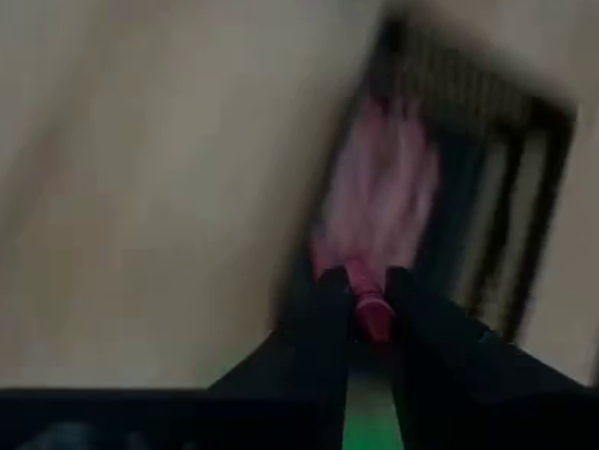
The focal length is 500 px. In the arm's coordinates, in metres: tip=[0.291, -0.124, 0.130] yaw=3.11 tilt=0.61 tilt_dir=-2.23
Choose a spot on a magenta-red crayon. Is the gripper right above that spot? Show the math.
Magenta-red crayon: pixel (367, 307)
Where the gripper would land: (234, 282)
Error right in the picture ≈ -0.008 m (measured in the arm's xy plane; from this camera angle, the point appears right of the landing spot)
Error up in the picture ≈ -0.002 m
Picture right, in the arm's axes = (cos(yaw), sin(yaw)) = (cos(3.11), sin(3.11)) = (-1.000, 0.032)
Picture up, in the arm's axes = (-sin(yaw), cos(yaw)) = (-0.032, -1.000)
Move = error right × picture right + error up × picture up = -0.008 × (-1.000, 0.032) + (-0.002) × (-0.032, -1.000) = (0.008, 0.002) m
Goal = tip + move = (0.291, -0.124) + (0.008, 0.002) = (0.299, -0.122) m
Length of the move = √(0.008² + 0.002²) = 0.008 m
Lined up (within 0.02 m)? 0.008 < 0.02, so yes
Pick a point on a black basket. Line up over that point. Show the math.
Black basket: pixel (472, 217)
Where the gripper would land: (234, 282)
Error right in the picture ≈ 0.126 m
Error up in the picture ≈ 0.033 m
Picture right, in the arm's axes = (cos(yaw), sin(yaw)) = (cos(3.11), sin(3.11)) = (-1.000, 0.032)
Picture up, in the arm's axes = (-sin(yaw), cos(yaw)) = (-0.032, -1.000)
Move = error right × picture right + error up × picture up = 0.126 × (-1.000, 0.032) + 0.033 × (-0.032, -1.000) = (-0.127, -0.029) m
Goal = tip + move = (0.291, -0.124) + (-0.127, -0.029) = (0.164, -0.153) m
Length of the move = √((-0.127)² + (-0.029)²) = 0.130 m
Lined up already (within 0.02 m)? 0.130 ≥ 0.02, so no
